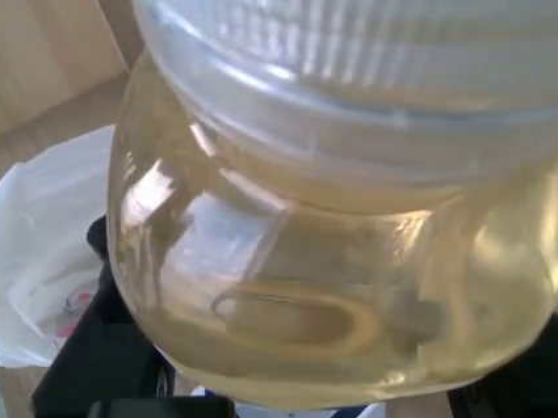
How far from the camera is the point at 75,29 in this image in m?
0.645

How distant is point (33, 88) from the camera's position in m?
0.654

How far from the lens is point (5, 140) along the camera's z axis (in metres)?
0.667

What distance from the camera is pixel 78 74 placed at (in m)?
0.681

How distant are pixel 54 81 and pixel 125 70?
0.115 m

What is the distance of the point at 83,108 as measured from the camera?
2.334ft

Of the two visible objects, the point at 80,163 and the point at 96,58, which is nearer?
the point at 80,163

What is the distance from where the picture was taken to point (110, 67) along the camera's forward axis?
0.704 m

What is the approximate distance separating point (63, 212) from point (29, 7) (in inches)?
15.33

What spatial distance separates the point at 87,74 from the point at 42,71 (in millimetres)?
67

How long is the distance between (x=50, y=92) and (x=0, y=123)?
91 millimetres

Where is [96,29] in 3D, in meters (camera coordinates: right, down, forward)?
(-0.287, -0.284, 0.661)

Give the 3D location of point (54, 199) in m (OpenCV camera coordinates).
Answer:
(-0.200, -0.008, 0.372)

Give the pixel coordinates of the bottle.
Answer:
[348, 228]

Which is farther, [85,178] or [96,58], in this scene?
[96,58]

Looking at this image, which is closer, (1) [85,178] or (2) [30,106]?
(1) [85,178]

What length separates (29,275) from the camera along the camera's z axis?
0.408 m

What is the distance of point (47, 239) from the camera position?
41.0 cm
